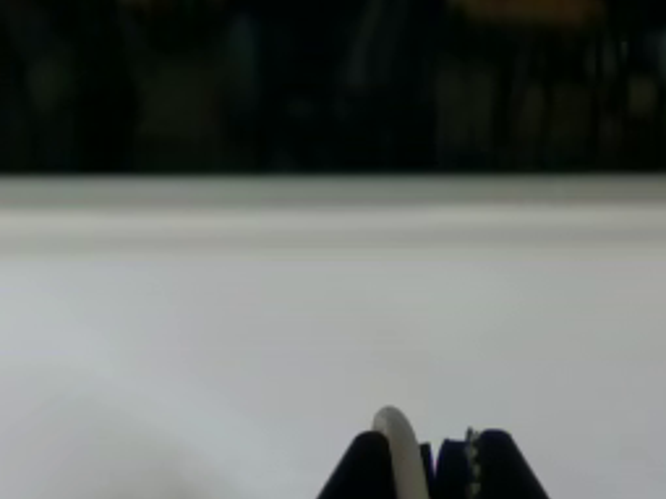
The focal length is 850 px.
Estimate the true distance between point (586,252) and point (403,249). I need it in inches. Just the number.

5.4

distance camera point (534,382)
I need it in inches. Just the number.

25.6

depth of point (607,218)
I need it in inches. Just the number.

23.1

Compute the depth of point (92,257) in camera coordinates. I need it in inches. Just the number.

21.2

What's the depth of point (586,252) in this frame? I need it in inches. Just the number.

23.4

